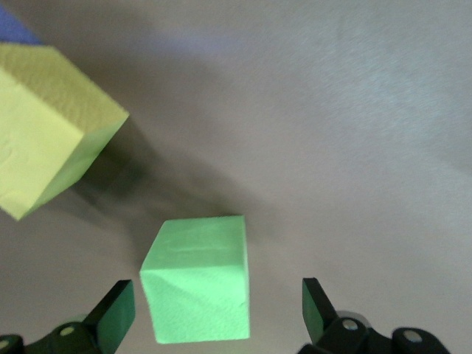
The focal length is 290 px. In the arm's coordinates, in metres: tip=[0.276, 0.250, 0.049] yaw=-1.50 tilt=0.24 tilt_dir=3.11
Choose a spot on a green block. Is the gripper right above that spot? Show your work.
Green block: at (197, 277)
Going straight down, the gripper lands at: (219, 282)
Offset right in the image ~ -0.010 m
Offset up in the image ~ 0.014 m
Image right, in the arm's axes = (cos(yaw), sin(yaw)) = (cos(-1.50), sin(-1.50)) = (0.071, -0.997)
Image up, in the arm's axes = (-sin(yaw), cos(yaw)) = (0.997, 0.071)
Move = offset right * image right + offset up * image up = -0.010 * (0.071, -0.997) + 0.014 * (0.997, 0.071) = (0.013, 0.011) m
Target = tip + move = (0.276, 0.250) + (0.013, 0.011) = (0.289, 0.261) m
Distance to move = sqrt(0.013**2 + 0.011**2) = 0.017 m
Lined up (within 0.02 m)? 0.017 < 0.02, so yes
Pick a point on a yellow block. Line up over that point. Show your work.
Yellow block: at (43, 150)
Going straight down, the gripper lands at: (219, 282)
Offset right in the image ~ -0.077 m
Offset up in the image ~ 0.082 m
Image right, in the arm's axes = (cos(yaw), sin(yaw)) = (cos(-1.50), sin(-1.50)) = (0.071, -0.997)
Image up, in the arm's axes = (-sin(yaw), cos(yaw)) = (0.997, 0.071)
Move = offset right * image right + offset up * image up = -0.077 * (0.071, -0.997) + 0.082 * (0.997, 0.071) = (0.076, 0.083) m
Target = tip + move = (0.276, 0.250) + (0.076, 0.083) = (0.352, 0.333) m
Distance to move = sqrt(0.076**2 + 0.083**2) = 0.113 m
Already lined up (within 0.02 m)? 0.113 >= 0.02, so no
